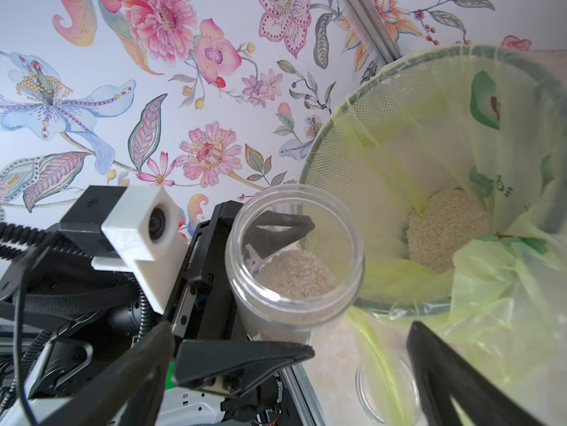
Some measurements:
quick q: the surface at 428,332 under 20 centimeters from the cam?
yes
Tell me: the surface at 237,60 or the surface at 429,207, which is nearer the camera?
the surface at 429,207
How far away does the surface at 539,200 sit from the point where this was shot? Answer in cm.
14.6 centimeters
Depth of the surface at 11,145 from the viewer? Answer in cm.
42.8 centimeters
